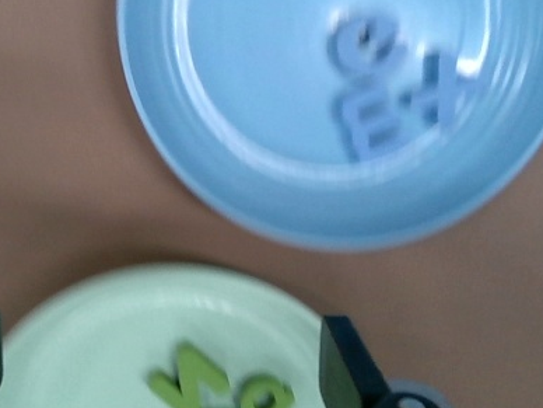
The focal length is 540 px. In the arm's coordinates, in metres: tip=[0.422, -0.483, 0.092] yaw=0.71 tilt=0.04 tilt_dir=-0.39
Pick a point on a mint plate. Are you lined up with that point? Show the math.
Mint plate: pixel (80, 368)
Going straight down, the gripper lands at: (171, 238)
Gap right in the picture ≈ -0.046 m
Gap up in the picture ≈ -0.062 m
Picture right, in the arm's axes = (cos(yaw), sin(yaw)) = (cos(0.71), sin(0.71)) = (0.758, 0.652)
Picture up, in the arm's axes = (-sin(yaw), cos(yaw)) = (-0.652, 0.758)
Move = gap right × picture right + gap up × picture up = -0.046 × (0.758, 0.652) + (-0.062) × (-0.652, 0.758) = (0.006, -0.077) m
Target = tip + move = (0.422, -0.483) + (0.006, -0.077) = (0.428, -0.560) m
Length of the move = √(0.006² + (-0.077)²) = 0.077 m
Lined up (within 0.02 m)? 0.077 ≥ 0.02, so no
